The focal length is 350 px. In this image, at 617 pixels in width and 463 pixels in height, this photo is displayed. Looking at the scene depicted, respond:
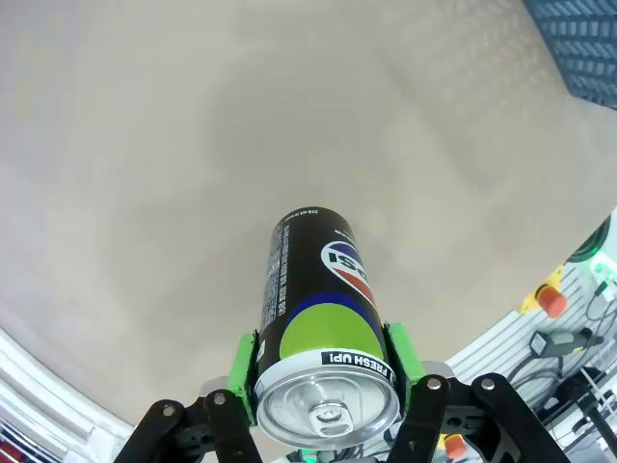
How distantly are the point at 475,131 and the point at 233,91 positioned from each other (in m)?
0.187

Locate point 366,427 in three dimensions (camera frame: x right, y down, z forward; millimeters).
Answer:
(22, 72, 119)

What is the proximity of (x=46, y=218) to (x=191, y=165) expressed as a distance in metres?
0.145

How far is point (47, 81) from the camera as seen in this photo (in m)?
0.196

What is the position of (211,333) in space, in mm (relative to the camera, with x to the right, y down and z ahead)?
(-90, 88, 306)

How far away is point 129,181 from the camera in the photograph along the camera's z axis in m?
0.240

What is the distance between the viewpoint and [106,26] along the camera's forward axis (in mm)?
188

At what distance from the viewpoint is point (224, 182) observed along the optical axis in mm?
249

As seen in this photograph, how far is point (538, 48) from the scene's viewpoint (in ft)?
0.725

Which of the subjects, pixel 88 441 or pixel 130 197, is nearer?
pixel 130 197

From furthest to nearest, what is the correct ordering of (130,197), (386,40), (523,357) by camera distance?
1. (523,357)
2. (130,197)
3. (386,40)

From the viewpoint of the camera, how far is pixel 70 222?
247mm

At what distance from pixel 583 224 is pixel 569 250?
3.4 centimetres

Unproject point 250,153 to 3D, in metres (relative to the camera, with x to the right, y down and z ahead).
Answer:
(-0.042, -0.059, 0.242)

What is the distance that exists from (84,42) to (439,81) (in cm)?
26.5

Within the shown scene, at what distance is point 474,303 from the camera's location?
324 mm

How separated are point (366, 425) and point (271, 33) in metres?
0.231

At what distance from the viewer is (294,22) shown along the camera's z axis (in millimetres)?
206

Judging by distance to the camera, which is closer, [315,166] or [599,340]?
[315,166]

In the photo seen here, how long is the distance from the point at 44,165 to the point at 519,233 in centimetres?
42.5

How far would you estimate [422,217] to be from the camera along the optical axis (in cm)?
27.7

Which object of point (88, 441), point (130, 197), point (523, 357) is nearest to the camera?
point (130, 197)

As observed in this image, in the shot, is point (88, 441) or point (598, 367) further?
point (598, 367)
